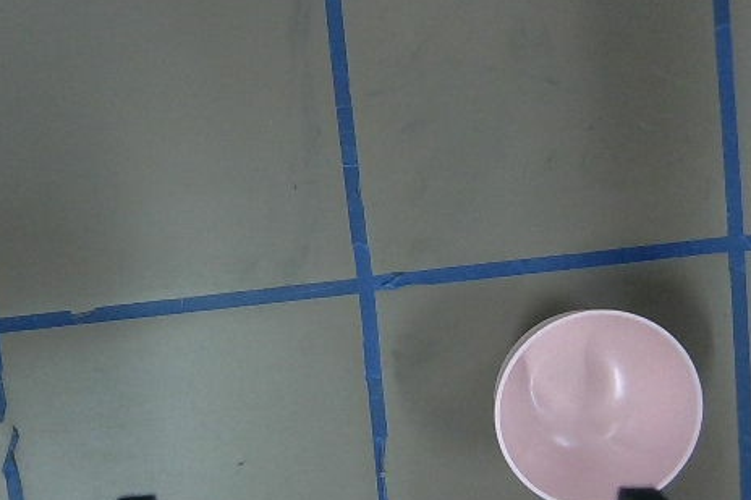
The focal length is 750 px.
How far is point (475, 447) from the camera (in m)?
0.49
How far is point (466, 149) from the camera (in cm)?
46.7
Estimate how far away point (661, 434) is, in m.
0.45
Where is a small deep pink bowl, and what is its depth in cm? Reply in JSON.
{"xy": [599, 390], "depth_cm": 47.8}
